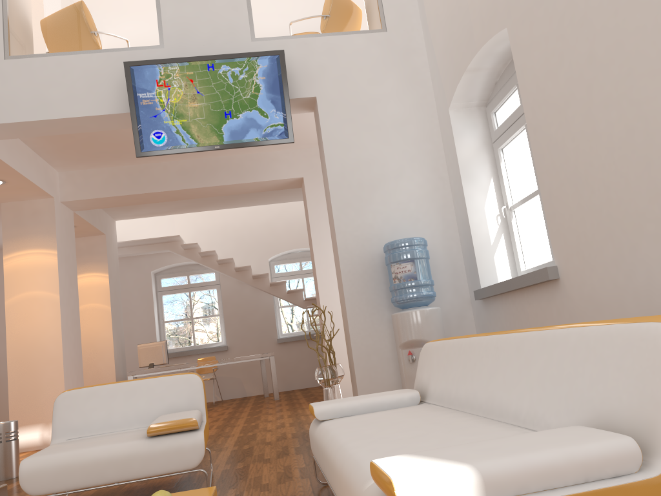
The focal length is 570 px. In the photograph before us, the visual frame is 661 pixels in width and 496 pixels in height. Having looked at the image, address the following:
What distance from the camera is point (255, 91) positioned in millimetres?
5084

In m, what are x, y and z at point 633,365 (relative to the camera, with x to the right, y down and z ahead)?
(0.70, 0.27, 1.33)

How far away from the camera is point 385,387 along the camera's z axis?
4895 millimetres

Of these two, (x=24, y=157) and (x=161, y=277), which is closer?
(x=24, y=157)

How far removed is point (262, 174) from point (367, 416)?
18.0 ft

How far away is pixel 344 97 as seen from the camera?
5.35 metres

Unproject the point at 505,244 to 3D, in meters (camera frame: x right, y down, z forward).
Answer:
(1.50, -0.03, 4.91)

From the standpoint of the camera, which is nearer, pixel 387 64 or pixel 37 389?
pixel 387 64

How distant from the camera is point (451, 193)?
527cm

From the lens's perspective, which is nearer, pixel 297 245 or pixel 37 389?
pixel 37 389

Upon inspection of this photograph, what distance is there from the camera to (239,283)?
37.1 ft

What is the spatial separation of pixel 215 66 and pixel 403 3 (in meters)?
1.98

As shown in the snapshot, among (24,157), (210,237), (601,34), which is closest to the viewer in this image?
(601,34)

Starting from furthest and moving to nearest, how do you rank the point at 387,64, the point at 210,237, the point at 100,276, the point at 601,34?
1. the point at 210,237
2. the point at 100,276
3. the point at 387,64
4. the point at 601,34

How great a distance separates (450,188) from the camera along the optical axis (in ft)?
17.3

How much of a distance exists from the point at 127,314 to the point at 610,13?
10.1 meters

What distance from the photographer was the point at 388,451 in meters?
1.73

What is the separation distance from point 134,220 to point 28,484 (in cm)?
899

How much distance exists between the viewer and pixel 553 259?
4.24m

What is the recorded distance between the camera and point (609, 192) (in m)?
2.92

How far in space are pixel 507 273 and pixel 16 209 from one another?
19.3 ft

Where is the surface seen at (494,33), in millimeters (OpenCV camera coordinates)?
(1148, -1506, 4017)

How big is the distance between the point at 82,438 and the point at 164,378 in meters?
0.57
